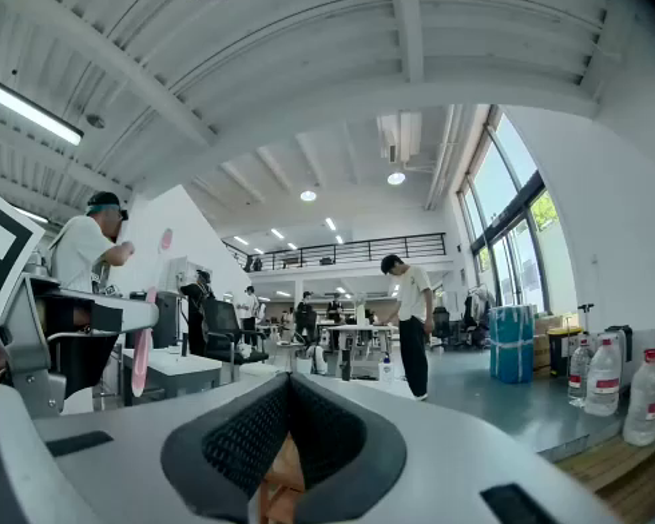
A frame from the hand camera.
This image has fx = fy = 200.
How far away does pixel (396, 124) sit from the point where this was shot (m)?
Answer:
Its depth is about 4.261 metres.
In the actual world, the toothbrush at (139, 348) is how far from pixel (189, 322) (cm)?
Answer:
Roughly 280.2 centimetres in a straight line.
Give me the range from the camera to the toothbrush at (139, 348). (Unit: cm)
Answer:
That's 13.7 centimetres.
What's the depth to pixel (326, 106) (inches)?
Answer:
54.3 inches or so.
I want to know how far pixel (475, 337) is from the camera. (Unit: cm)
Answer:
Roughly 414.2 centimetres.
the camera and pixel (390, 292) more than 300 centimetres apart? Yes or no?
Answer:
Yes
